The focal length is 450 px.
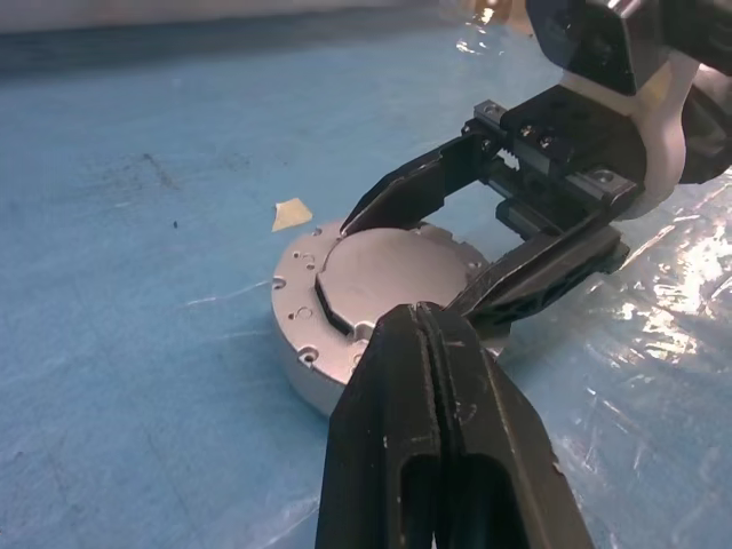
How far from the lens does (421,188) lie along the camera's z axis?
190 millimetres

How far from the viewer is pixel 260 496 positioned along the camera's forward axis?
154 mm

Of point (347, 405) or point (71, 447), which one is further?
point (71, 447)

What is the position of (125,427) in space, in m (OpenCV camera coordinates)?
(-0.091, 0.055, 0.167)

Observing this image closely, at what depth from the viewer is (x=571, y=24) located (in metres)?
0.135

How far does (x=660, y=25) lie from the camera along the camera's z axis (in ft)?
0.417

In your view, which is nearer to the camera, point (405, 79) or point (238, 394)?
point (238, 394)

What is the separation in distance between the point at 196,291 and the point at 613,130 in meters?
0.193

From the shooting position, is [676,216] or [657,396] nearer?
[657,396]

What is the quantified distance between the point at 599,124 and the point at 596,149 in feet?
0.033

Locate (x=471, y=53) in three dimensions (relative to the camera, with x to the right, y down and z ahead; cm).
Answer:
(14.0, -30.6, 59.0)

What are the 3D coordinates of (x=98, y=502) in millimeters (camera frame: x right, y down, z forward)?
(-89, 73, 147)

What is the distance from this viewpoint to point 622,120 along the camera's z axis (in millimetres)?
158

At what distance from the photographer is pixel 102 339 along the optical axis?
0.196 meters

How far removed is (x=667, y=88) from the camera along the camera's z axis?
5.81 inches

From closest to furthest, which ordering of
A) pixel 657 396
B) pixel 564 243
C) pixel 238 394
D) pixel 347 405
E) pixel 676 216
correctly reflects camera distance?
pixel 347 405 → pixel 564 243 → pixel 238 394 → pixel 657 396 → pixel 676 216

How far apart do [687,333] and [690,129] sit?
120 millimetres

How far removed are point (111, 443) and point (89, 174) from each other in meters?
0.204

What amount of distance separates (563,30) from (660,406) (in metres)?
0.165

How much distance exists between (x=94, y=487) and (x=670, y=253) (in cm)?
33.6

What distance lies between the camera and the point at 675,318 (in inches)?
9.65

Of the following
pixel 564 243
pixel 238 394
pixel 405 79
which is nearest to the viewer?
pixel 564 243

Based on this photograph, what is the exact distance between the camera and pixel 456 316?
92mm
